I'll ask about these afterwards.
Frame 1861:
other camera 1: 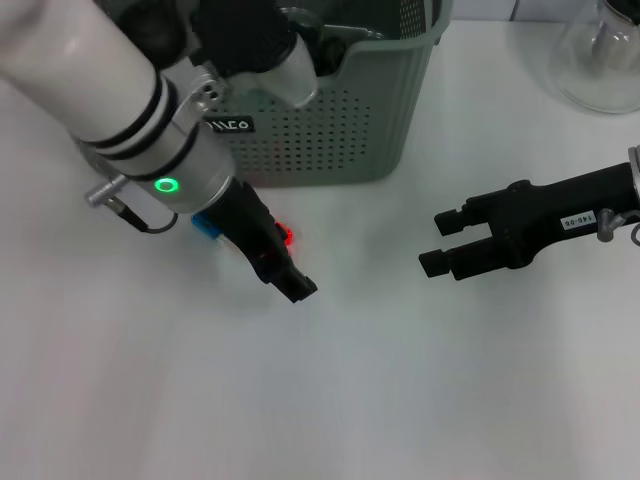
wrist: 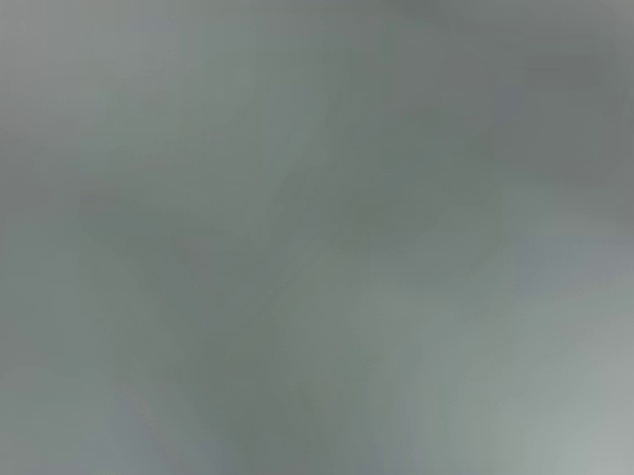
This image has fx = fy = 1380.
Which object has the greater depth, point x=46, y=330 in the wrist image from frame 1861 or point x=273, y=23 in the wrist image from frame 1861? Point x=273, y=23 in the wrist image from frame 1861.
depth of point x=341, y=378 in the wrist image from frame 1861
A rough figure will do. 11 inches.
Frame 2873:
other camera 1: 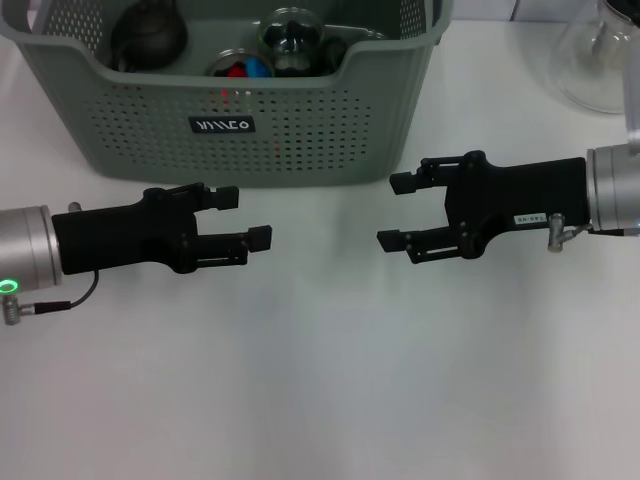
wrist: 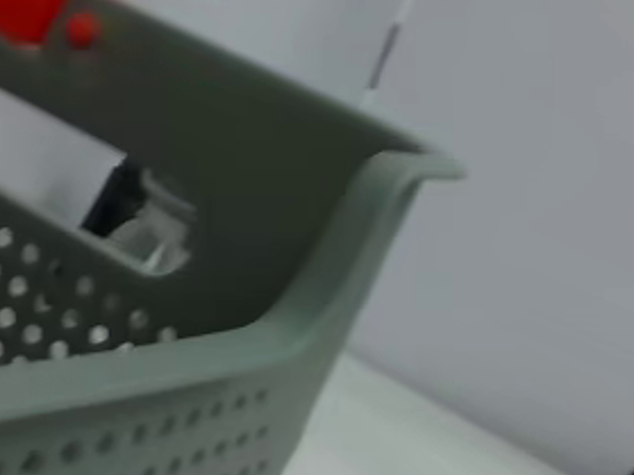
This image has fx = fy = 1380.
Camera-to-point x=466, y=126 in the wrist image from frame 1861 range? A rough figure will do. 12 inches.
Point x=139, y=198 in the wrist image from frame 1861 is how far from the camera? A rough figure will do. 11 inches.
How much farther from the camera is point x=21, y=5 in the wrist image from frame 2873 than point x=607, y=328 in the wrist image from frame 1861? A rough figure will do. 3 inches.
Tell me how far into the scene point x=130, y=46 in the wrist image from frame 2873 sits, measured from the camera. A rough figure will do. 15 inches.
